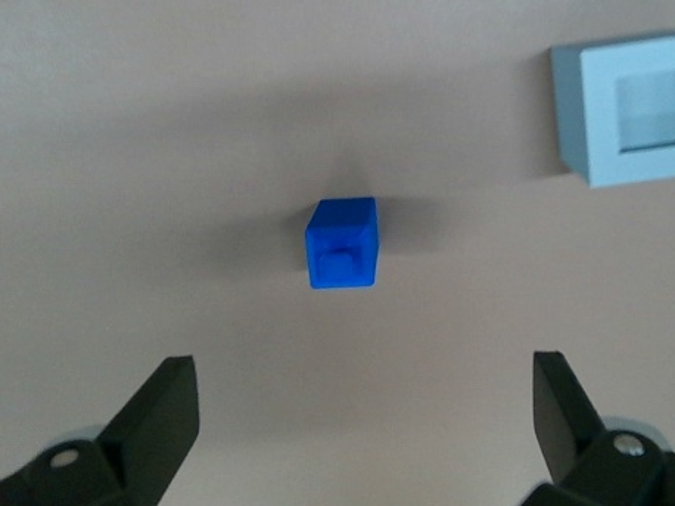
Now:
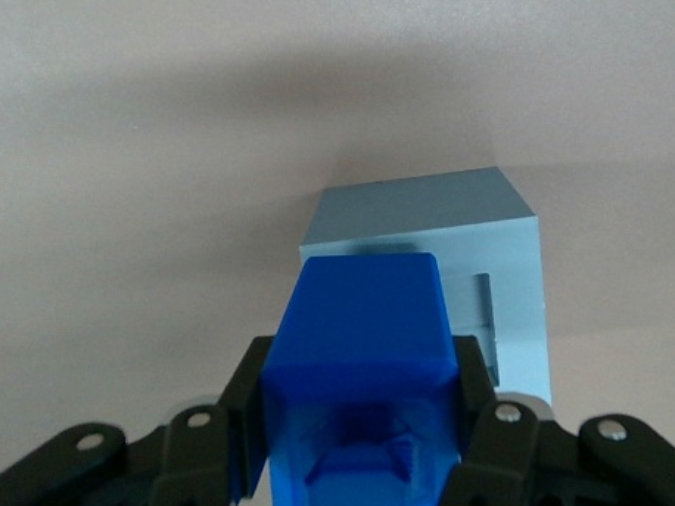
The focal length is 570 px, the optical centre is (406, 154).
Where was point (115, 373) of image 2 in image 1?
[407, 178]
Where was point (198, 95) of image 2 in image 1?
out of view
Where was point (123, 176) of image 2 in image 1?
[424, 37]
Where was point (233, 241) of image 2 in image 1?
[494, 82]
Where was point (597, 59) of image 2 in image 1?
out of view
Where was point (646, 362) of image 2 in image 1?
out of view
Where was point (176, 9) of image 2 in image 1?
out of view
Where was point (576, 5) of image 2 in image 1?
out of view
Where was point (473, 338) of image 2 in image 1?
on the gripper
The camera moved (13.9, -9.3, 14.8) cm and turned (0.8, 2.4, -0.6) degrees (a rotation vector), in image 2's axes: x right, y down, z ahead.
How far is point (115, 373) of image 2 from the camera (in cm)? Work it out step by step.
Match in image 1: (407, 178)
Lens distortion: small
Without the rotation = (407, 178) rotated by (-0.8, -2.4, 0.6) degrees = (383, 186)
Shift in x = 383 - 115 = 268 px
Pixels from centre = 383 - 406 = -23 px
Depth = (focal length * move right - pixels from centre * move ahead) / shift = (570 * 13.9 - (-23) * 14.8) / 268 = (7923 - (-340.4)) / 268 = 8263.4 / 268 = 30.8 cm
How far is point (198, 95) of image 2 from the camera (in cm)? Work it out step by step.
Match in image 1: out of view, so can't triangulate
Depth by eye: about 27.6 cm
